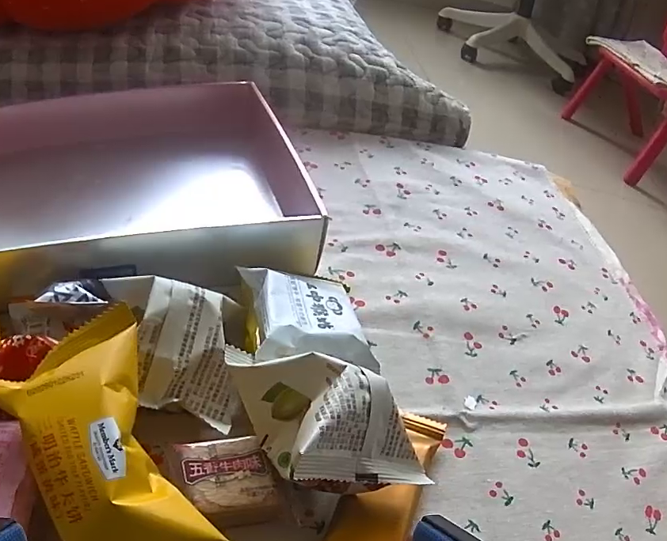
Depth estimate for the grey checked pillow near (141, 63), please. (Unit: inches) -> 18.7in
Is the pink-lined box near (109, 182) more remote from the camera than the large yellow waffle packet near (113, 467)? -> yes
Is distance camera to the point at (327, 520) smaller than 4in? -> no
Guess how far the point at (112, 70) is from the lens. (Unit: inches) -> 18.4in
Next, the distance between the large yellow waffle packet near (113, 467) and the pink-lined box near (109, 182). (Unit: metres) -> 0.274m
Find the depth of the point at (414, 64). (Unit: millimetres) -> 1646mm
